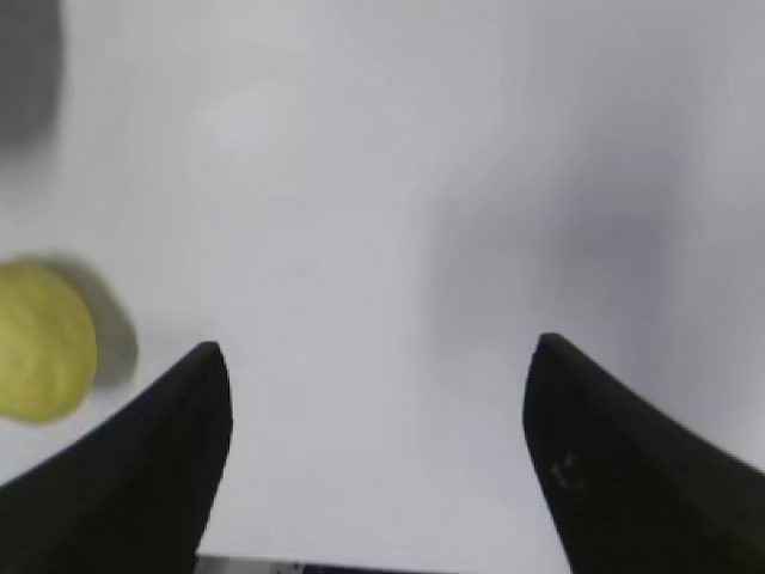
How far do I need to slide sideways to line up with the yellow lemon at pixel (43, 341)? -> It comes to 0.148 metres left.
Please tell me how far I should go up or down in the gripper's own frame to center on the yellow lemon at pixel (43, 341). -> Move the gripper 0.068 metres down.
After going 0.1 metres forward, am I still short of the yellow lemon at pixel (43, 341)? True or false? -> True
